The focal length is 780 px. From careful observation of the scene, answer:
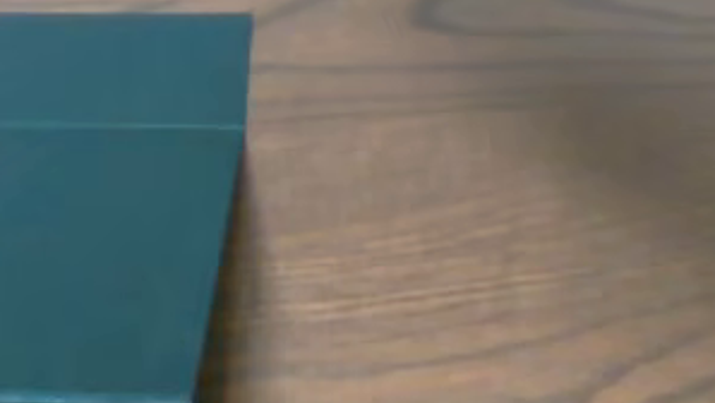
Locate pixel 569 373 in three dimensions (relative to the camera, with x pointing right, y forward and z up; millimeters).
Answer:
(112, 405, -90)

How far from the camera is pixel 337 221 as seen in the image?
1.432ft

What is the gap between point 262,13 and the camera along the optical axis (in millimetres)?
484

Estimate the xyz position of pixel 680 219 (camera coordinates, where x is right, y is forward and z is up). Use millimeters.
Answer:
(181, 433, -10)

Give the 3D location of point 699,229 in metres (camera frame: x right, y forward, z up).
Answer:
(0.191, 0.431, -0.016)

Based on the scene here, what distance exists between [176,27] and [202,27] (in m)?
0.016

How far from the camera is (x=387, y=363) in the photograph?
40.9 centimetres

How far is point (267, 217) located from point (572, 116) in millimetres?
186

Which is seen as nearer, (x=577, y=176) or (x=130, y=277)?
(x=130, y=277)

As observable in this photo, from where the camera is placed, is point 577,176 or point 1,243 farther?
point 577,176

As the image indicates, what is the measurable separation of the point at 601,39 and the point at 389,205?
0.547 ft

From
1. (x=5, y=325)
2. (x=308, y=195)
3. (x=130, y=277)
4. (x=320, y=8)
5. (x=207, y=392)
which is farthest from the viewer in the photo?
(x=320, y=8)

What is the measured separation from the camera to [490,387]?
40.3 cm

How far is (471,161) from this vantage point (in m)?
0.447

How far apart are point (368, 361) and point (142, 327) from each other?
4.83 inches

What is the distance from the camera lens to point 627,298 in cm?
41.8

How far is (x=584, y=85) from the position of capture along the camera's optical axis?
0.463 m

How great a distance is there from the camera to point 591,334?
412 millimetres

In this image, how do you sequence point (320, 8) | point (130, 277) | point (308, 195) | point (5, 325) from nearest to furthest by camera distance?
point (5, 325)
point (130, 277)
point (308, 195)
point (320, 8)

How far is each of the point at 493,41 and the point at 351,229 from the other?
14.6cm

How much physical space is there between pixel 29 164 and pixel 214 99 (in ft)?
0.357

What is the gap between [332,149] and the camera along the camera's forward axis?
1.481 feet

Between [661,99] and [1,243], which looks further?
[661,99]
